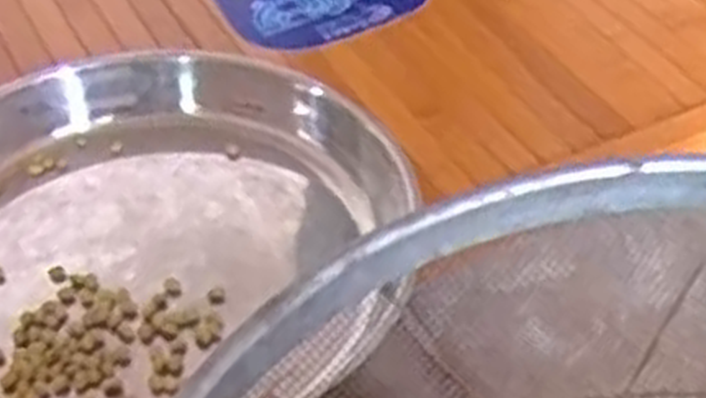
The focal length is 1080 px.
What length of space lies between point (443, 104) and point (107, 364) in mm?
327

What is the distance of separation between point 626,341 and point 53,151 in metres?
0.419

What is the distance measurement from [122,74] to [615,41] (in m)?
0.386

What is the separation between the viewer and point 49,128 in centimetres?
74.7

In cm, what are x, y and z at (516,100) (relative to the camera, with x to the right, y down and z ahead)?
(12.3, -7.4, 81.1)

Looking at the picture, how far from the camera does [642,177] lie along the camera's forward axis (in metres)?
0.500

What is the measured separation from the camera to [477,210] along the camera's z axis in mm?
486

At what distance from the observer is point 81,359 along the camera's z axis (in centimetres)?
61.6

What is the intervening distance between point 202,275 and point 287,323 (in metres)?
0.242

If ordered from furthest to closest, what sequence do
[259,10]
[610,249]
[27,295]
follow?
[259,10], [27,295], [610,249]

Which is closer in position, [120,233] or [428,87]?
[120,233]

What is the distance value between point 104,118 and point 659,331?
400mm

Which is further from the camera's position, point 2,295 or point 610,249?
point 2,295

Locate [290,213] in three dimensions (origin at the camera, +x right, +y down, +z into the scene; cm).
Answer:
(-4.1, 1.0, 71.0)

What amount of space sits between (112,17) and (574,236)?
0.500 m

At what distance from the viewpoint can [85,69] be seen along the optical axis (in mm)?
756

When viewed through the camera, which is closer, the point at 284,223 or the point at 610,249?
the point at 610,249

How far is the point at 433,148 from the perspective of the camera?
770 millimetres

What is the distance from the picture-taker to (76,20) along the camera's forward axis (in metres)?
0.861

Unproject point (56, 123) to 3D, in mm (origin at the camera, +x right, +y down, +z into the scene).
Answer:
(-204, -52, 746)

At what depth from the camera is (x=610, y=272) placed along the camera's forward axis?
20.66 inches

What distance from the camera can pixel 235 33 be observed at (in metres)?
0.851

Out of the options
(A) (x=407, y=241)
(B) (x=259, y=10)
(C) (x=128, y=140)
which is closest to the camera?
(A) (x=407, y=241)
